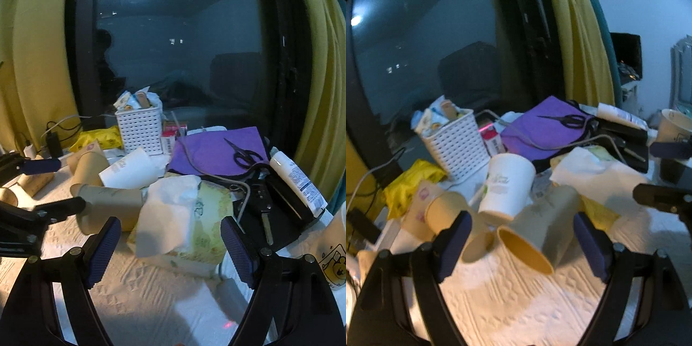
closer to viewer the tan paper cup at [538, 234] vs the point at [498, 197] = tan paper cup at [538, 234]
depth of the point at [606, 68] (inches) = 26.1
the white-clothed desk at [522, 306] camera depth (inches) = 5.2
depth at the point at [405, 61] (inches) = 10.5
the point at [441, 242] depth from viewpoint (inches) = 3.0
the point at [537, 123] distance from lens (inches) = 13.6
